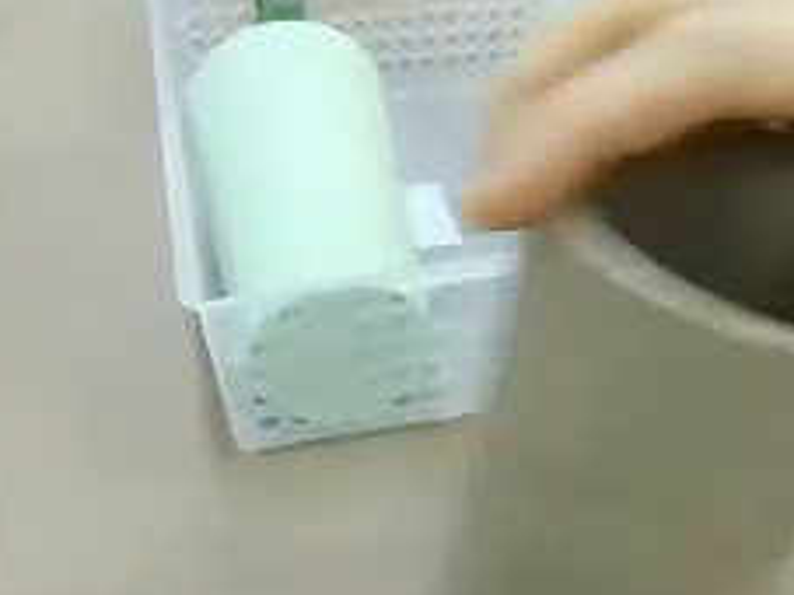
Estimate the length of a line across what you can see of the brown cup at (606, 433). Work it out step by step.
Actual span ≈ 6.6 cm
Endpoints: (500, 357), (782, 558)
Span in pixels = √((782 - 500)² + (558 - 357)²) = 346 px
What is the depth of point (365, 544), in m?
0.411
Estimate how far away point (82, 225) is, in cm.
57.0
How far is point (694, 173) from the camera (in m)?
0.236
